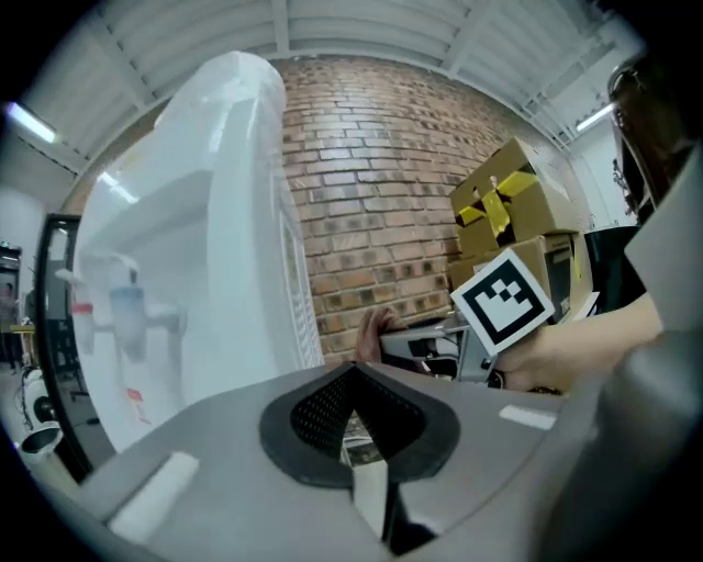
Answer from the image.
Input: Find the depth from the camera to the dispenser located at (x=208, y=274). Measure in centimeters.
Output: approx. 7.7 cm
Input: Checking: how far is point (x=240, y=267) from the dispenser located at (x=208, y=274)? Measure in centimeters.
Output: approx. 2.1 cm
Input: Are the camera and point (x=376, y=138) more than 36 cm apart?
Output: yes
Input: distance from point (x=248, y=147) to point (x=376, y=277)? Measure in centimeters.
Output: approx. 47.4 cm
